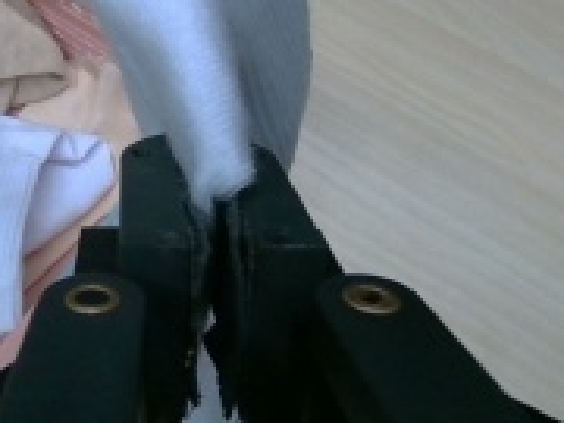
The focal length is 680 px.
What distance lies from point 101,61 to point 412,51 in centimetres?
18.1

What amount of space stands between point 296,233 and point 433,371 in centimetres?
2.3

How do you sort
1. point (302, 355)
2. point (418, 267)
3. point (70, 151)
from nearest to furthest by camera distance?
point (302, 355) < point (70, 151) < point (418, 267)

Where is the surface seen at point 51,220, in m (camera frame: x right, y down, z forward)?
(-0.119, 0.006, 0.340)

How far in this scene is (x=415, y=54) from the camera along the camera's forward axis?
16.32 inches

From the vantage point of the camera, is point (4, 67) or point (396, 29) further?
point (396, 29)

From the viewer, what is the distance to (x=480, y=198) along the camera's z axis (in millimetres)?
393

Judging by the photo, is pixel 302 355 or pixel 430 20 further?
pixel 430 20

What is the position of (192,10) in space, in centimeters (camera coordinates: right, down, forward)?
(-1.3, -2.8, 9.4)

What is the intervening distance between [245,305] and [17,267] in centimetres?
23.9

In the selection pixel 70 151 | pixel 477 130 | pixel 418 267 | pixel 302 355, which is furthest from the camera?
pixel 477 130

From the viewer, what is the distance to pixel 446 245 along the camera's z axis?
382mm

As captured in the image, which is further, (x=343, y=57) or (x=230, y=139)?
(x=343, y=57)

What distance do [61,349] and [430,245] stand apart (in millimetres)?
332

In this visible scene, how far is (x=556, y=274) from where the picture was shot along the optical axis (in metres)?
0.38

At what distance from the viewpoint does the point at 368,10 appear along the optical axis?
1.379 ft

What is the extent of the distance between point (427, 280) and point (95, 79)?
0.21m

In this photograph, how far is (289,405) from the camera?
8.5 cm

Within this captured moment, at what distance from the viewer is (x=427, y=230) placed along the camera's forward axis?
0.38 meters

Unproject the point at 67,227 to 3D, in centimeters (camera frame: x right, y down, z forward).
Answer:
(-11.3, 0.9, 34.8)

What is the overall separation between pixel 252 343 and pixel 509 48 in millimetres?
381

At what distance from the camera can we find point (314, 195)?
15.04 inches

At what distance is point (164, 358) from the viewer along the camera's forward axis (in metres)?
0.08
